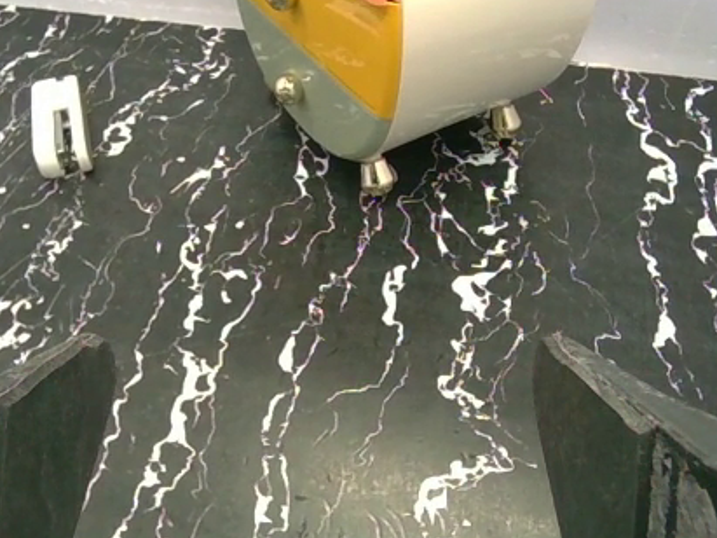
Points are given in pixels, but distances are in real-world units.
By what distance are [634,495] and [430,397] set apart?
0.361 m

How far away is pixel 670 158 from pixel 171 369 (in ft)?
1.366

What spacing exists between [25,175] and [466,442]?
393 millimetres

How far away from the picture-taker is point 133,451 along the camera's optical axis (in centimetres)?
42.8

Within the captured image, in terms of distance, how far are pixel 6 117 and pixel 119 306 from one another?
243mm

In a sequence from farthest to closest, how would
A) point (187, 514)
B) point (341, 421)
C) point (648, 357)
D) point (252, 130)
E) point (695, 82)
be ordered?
point (695, 82)
point (252, 130)
point (648, 357)
point (341, 421)
point (187, 514)

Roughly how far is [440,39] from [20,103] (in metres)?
0.393

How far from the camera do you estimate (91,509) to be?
405 mm

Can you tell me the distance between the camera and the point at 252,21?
59.1cm

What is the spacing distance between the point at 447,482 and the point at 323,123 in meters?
0.270

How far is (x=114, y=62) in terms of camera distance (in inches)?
27.02

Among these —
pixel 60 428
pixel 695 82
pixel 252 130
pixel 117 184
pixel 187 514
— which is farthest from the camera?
pixel 695 82

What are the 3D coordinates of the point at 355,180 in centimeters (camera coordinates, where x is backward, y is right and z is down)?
(-58.1, -0.3, -6.8)

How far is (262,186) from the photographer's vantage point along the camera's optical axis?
57.8 centimetres

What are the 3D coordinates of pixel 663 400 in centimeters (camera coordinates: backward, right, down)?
(-10.4, 4.2, 1.8)

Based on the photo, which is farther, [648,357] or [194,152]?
[194,152]

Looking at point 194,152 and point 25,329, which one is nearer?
point 25,329

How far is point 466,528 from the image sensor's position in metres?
0.400

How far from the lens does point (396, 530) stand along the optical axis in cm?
40.0

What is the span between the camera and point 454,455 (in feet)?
1.407

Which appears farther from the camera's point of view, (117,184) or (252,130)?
(252,130)

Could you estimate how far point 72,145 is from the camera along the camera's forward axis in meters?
0.572

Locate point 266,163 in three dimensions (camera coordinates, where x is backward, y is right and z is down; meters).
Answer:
(-0.594, -0.073, -0.083)
